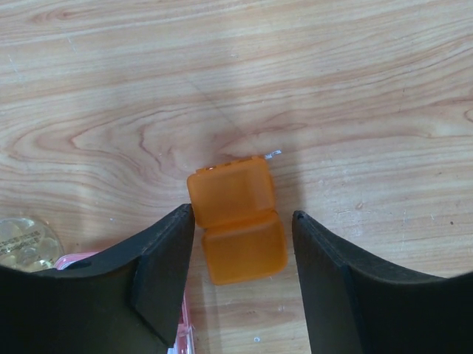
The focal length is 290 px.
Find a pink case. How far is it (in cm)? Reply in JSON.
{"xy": [185, 339], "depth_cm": 15.0}
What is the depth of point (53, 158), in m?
0.161
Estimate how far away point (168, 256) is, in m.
0.100
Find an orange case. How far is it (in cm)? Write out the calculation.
Position in the image: (232, 193)
Edges: (225, 163), (252, 279)
Apparent size = sqrt((252 - 225)**2 + (279 - 163)**2) = 119 px
Actual size ~ 5.6 cm
Distance = focal length * actual size / apparent size = 290 * 5.6 / 119 = 13.6 cm
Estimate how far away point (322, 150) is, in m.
0.149
